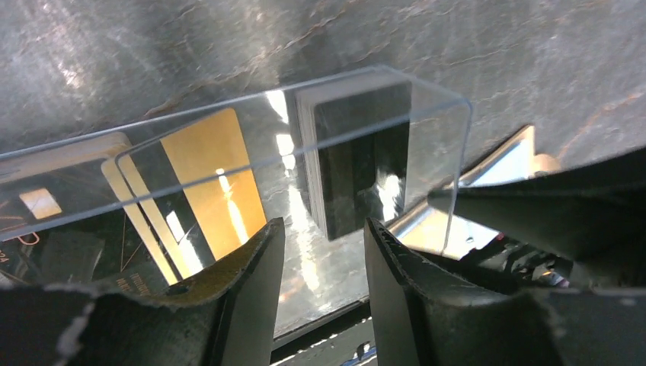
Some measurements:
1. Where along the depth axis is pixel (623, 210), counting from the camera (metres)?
0.120 m
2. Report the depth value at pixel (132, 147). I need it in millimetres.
137 mm
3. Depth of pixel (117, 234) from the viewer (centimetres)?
15.9 cm
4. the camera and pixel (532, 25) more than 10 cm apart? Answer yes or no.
Yes
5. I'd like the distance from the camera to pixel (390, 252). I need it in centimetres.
10.0 cm
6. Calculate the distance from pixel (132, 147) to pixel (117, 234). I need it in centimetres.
5.0 cm
